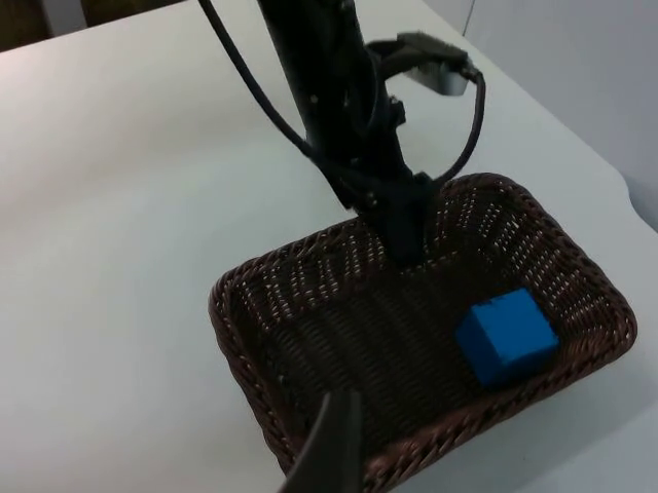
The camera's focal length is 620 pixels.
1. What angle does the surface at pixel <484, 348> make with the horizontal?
around 88°
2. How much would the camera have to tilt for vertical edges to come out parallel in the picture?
around 53°
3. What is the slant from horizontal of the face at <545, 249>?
around 74°
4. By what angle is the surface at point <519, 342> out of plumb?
around 86°
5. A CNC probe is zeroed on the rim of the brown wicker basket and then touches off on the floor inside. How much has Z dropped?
around 2.3 inches
